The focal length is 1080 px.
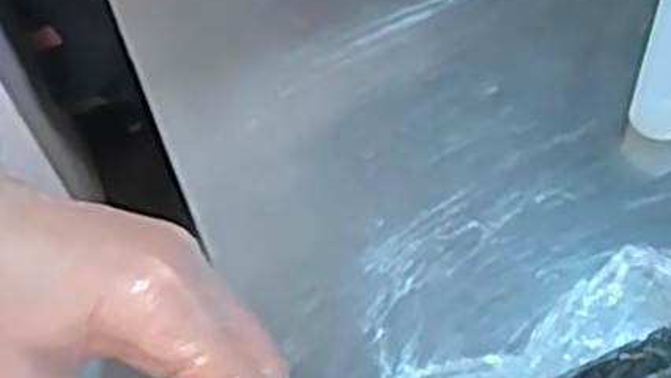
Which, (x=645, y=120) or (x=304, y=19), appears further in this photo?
(x=304, y=19)

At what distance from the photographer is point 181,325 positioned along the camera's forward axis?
0.283m

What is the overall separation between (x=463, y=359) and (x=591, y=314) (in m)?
0.054

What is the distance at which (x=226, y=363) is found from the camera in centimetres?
28.9

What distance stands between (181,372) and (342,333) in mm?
163

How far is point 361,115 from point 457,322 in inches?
18.66

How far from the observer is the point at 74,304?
0.907 ft

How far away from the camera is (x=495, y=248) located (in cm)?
45.2

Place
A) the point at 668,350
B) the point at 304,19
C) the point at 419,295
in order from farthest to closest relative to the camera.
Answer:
the point at 304,19 → the point at 419,295 → the point at 668,350

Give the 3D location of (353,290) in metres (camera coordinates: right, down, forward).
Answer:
(0.008, 0.042, 0.451)

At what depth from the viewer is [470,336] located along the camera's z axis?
42.7 centimetres

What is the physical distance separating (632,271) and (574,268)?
0.024m

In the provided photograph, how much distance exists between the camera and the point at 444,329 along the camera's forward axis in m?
0.432

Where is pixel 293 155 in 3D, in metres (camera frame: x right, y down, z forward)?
(-0.035, -0.029, 0.923)

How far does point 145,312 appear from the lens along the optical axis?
28.0 centimetres

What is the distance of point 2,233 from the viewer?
0.281 meters

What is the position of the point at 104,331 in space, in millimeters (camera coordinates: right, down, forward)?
(-58, 36, 278)

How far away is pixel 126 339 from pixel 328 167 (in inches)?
25.30

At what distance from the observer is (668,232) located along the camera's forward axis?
0.441 metres

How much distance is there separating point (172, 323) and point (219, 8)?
0.642 meters

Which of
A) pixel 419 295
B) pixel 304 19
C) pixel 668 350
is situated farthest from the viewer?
pixel 304 19
